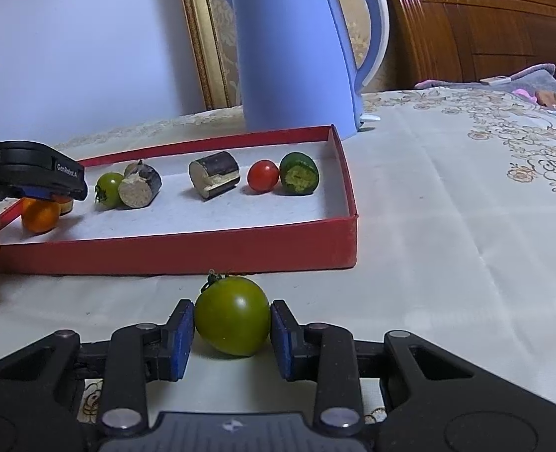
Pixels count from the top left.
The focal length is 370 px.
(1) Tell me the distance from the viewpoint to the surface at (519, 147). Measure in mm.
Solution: ~344 mm
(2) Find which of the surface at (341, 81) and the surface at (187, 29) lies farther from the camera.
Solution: The surface at (187, 29)
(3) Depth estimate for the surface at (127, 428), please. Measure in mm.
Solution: ~52 mm
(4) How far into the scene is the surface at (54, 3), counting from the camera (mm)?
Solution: ~873 mm
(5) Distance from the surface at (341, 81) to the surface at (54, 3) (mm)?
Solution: ~1053 mm
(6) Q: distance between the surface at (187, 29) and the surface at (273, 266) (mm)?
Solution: ~1043 mm
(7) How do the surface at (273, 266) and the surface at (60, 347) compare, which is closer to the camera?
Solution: The surface at (60, 347)
